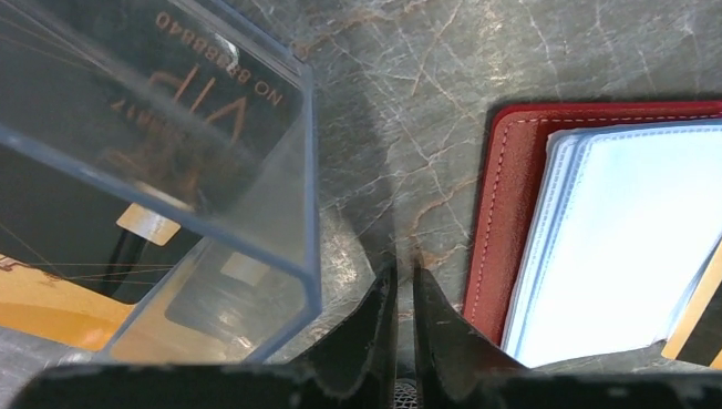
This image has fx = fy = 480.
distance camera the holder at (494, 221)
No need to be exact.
Looks like 0.13m.

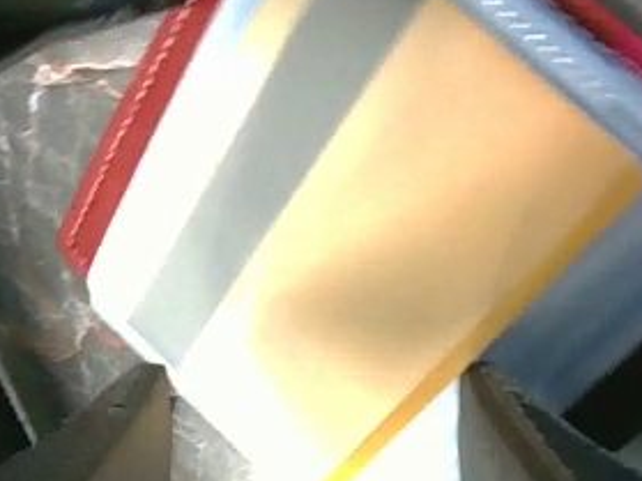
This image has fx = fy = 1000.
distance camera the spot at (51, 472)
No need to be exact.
Looks like 0.10m.

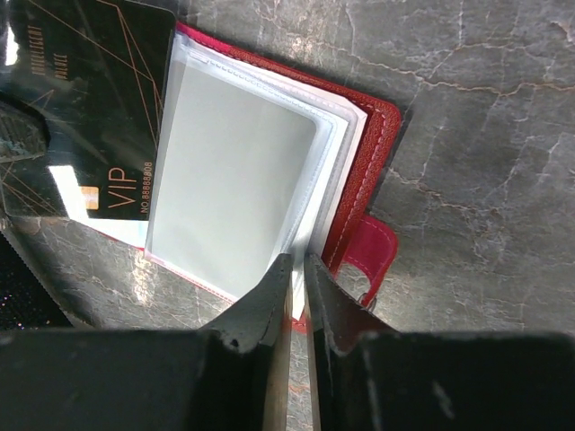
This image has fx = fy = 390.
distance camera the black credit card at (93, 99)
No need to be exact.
Looks like 0.13m.

